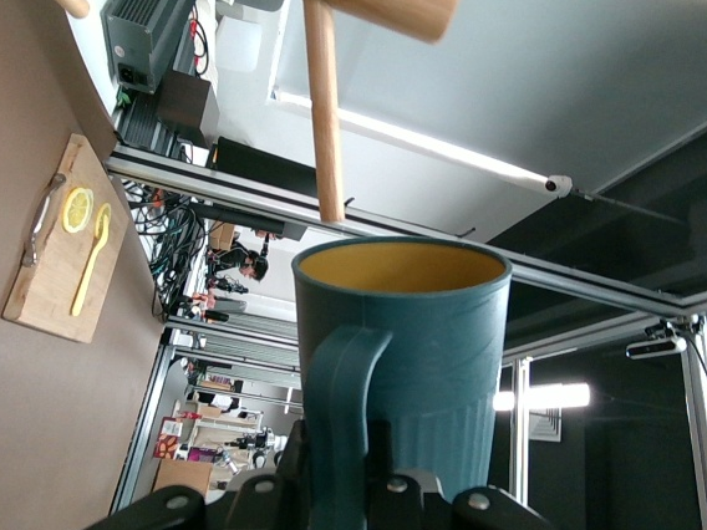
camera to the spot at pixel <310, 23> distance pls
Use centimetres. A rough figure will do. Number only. 17
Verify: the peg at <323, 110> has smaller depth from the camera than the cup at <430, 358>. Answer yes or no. no
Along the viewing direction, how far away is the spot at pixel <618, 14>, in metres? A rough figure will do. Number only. 2.65
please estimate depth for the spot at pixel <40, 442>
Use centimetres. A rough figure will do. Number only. 78
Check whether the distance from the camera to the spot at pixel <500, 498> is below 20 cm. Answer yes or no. yes
